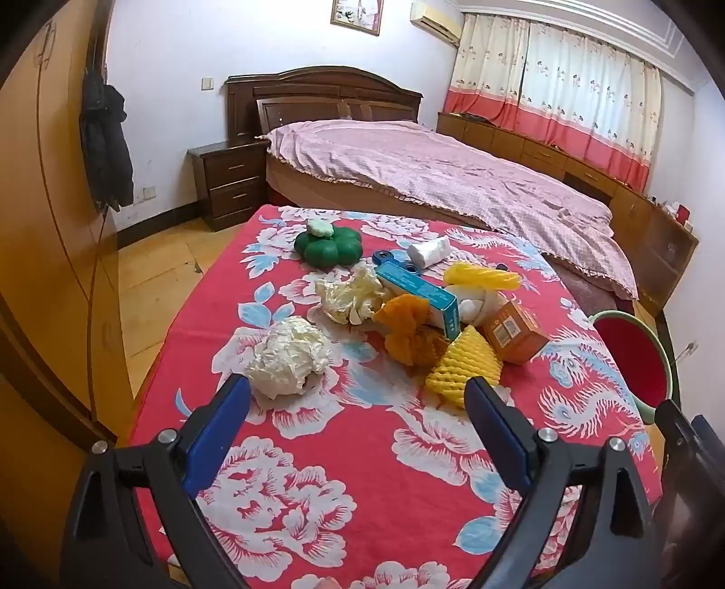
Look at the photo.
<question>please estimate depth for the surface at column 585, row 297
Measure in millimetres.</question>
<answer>It's roughly 613 millimetres from the lens.</answer>
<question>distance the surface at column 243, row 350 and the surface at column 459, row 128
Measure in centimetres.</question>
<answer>Roughly 353 centimetres.</answer>
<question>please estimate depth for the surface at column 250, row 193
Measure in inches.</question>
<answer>I'd estimate 61 inches.</answer>
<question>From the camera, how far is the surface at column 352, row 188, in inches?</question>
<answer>Depth: 43 inches.</answer>
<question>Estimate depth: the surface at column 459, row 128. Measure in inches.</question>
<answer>It's roughly 108 inches from the lens.</answer>
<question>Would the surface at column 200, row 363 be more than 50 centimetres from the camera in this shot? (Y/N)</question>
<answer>N</answer>
